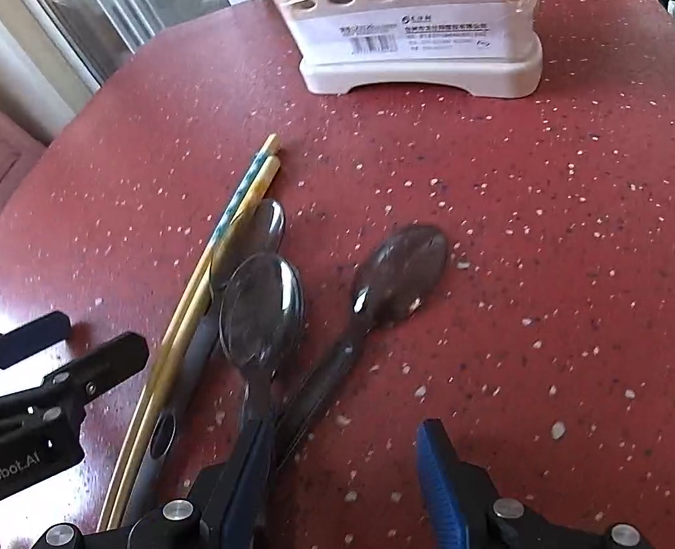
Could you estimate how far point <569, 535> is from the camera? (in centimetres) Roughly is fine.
It's 6 centimetres away.
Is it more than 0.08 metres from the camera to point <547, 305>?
Yes.
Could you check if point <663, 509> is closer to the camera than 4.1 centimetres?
No.
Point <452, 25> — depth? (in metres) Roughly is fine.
Looks like 0.18 metres.
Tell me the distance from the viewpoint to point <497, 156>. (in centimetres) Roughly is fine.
Roughly 18 centimetres.
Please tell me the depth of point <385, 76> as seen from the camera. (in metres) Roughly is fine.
About 0.22 metres from the camera.
